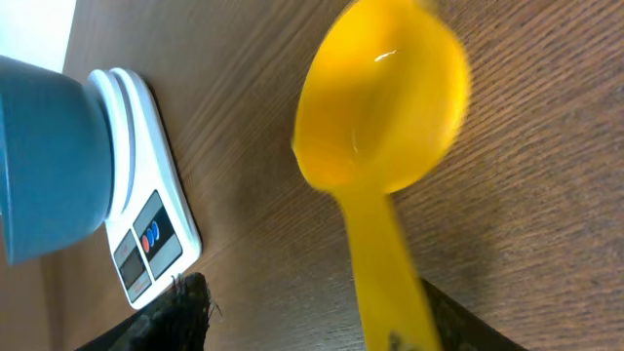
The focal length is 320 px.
### wrist camera: gripper needs up or down to point at the yellow scoop near (384, 101)? Answer in a sentence.
Move up in the image.

### What's the spacing between the jaw tips and the scale near (154, 242)? Report lengths in cm. Tell me briefly.
20.8 cm from the fingertips.

### Sideways, where's the yellow scoop near (384, 101) compared to the fingertips? Report lengths in cm. Tell me briefly.
3.0 cm to the right.

